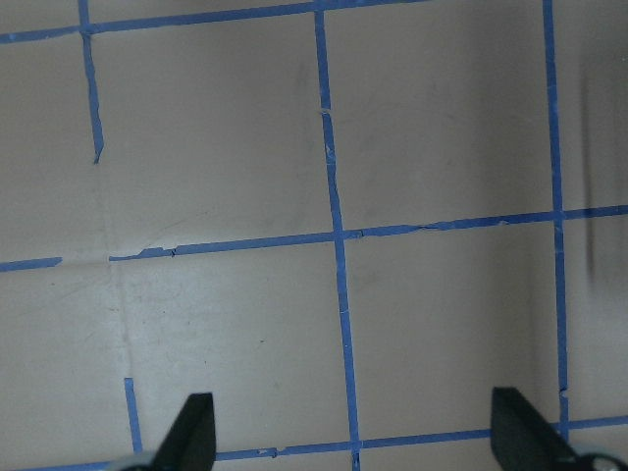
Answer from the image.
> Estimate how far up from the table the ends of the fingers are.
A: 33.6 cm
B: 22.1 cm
A: 33.6 cm
